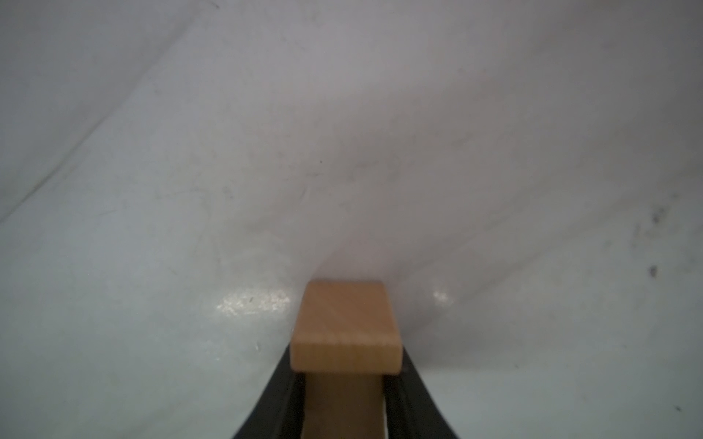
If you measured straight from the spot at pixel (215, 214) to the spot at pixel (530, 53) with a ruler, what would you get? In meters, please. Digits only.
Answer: 0.11
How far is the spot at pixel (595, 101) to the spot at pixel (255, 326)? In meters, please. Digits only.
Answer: 0.14
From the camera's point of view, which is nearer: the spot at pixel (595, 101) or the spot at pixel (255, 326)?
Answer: spot at pixel (595, 101)
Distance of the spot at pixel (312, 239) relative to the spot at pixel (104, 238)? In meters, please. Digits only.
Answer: 0.08
